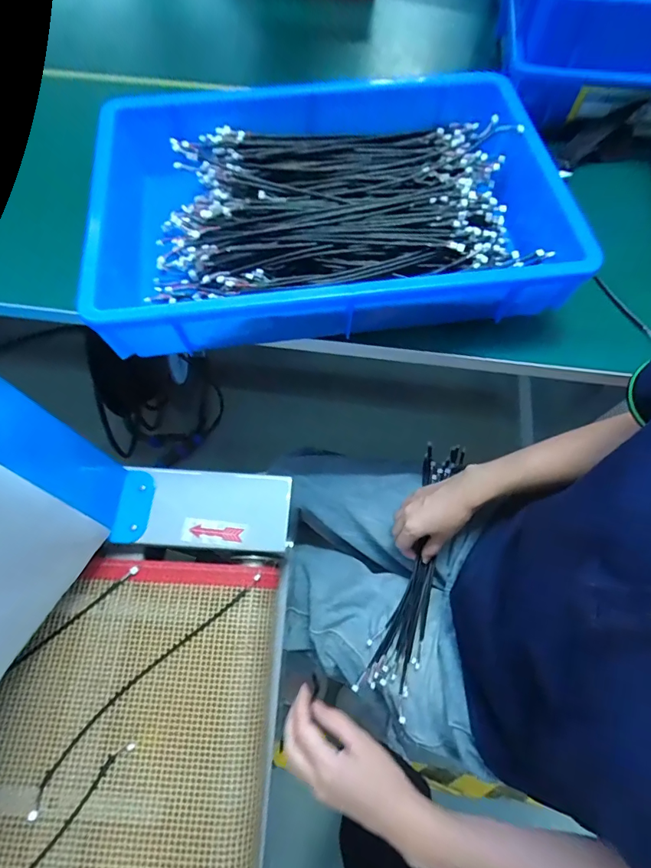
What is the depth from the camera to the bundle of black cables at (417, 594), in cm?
53.6
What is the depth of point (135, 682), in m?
0.41
